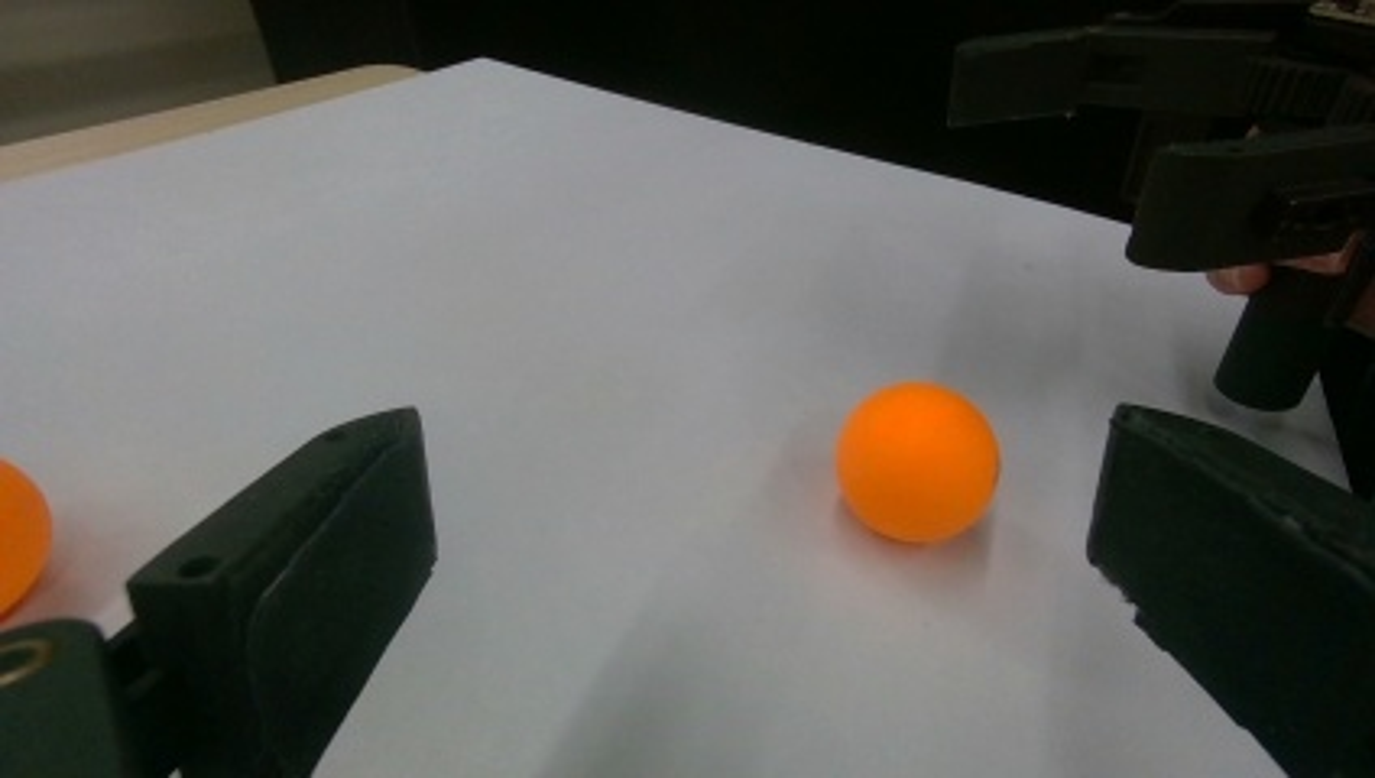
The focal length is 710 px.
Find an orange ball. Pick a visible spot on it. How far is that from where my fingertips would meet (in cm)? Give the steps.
Where the fingertips would meet: at (748, 435), depth ~ 11.4 cm
Orange ball: at (919, 445), depth ~ 16.5 cm
Forward = object depth - fingertip depth = 16.5 - 11.4 = 5.1 cm
Right of the fingertips ~ 4.5 cm
Down from the fingertips ~ 0.6 cm
Distance = sqrt(forward**2 + right**2 + down**2) = sqrt(5.1**2 + 4.5**2 + 0.6**2) = 6.8 cm
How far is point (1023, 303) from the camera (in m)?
0.29
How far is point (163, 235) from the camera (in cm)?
27.5
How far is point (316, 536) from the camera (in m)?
0.07
